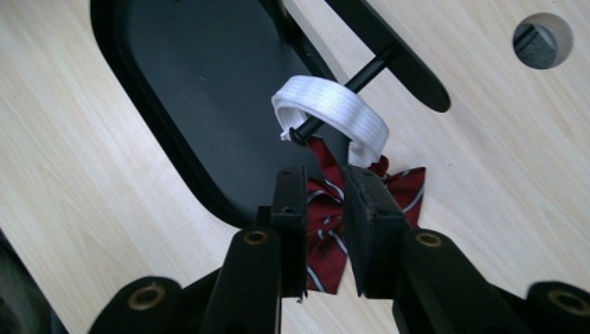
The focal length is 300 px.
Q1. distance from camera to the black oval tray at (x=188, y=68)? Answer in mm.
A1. Estimated at 289mm.

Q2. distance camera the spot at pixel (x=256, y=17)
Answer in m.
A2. Somewhere near 0.283m.

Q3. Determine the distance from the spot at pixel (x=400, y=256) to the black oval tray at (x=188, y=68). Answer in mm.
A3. Roughly 277mm.

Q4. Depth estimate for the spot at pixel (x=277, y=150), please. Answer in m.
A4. I'd estimate 0.281m.

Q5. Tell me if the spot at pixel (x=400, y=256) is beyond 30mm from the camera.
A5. yes

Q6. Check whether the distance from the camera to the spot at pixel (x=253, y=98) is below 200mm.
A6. no

